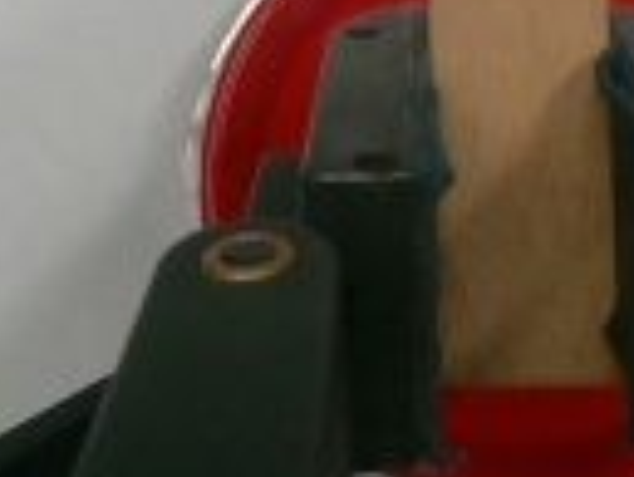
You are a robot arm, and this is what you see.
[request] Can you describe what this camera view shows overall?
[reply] Dark gripper jaws are closed around or close beside a light brown, wood-like piece. Behind them is a bright red object with a curved, pale rim, resting against a plain light grey surface.
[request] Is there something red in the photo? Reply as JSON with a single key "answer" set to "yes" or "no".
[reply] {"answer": "yes"}
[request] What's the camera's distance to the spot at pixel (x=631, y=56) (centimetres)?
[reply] 9.3
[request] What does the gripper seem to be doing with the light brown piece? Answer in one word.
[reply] Grasping
